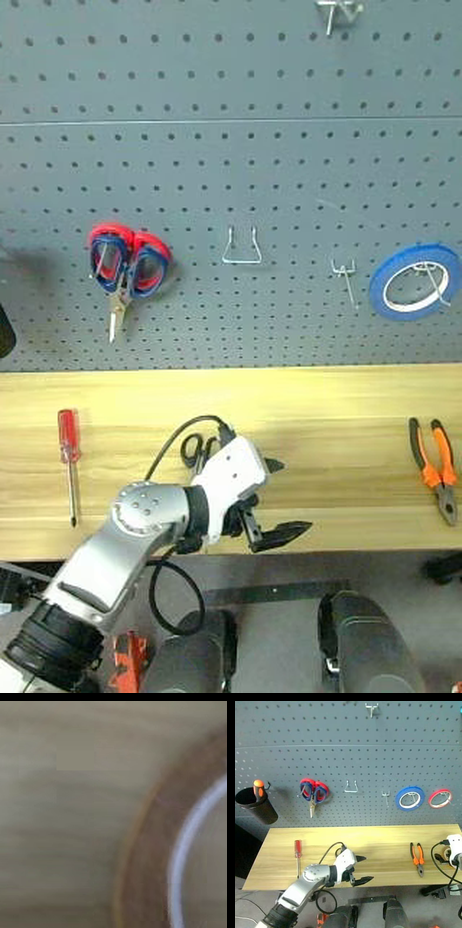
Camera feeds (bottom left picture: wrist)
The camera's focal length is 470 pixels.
Prompt: Please report the distance between the lens and the point at (142, 805). Measure in cm. Tell me briefly.
Response: Approximately 13.8 centimetres.

Prompt: How far off is the point at (144, 773) from whoever took this picture in cm? Tell me briefly.
Response: About 13.8 centimetres.

Prompt: Camera-to-point at (167, 768) range in cm? Tell me briefly.
Response: I'd estimate 14.0 centimetres.

Prompt: How far is the point at (142, 805) located from the point at (201, 758) in cm? Tell me briefly.
Response: roughly 2.3 centimetres

Prompt: How far is the point at (16, 900) from me, looking through this camera in cm? Tell me briefly.
Response: 12.7 centimetres from the camera.

